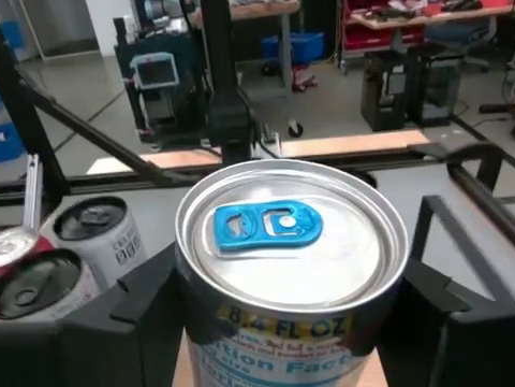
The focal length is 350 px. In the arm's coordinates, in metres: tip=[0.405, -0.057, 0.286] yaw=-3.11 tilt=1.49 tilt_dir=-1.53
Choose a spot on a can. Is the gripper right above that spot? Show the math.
Can: pixel (292, 234)
Spot straight below the gripper: (260, 254)
Error right in the image ≈ 0.007 m
Error up in the image ≈ -0.023 m (measured parallel to the ground, though from here the point appears above the landing spot)
Image right, in the arm's axes = (cos(yaw), sin(yaw)) = (cos(-3.11), sin(-3.11)) = (-1.000, -0.032)
Image up, in the arm's axes = (-sin(yaw), cos(yaw)) = (0.032, -1.000)
Move = error right × image right + error up × image up = 0.007 × (-1.000, -0.032) + (-0.023) × (0.032, -1.000) = (-0.008, 0.023) m
Target = tip + move = (0.405, -0.057) + (-0.008, 0.023) = (0.397, -0.034) m
Length of the move = √((-0.008)² + 0.023²) = 0.024 m
Lined up (within 0.02 m)? 0.024 ≥ 0.02, so no
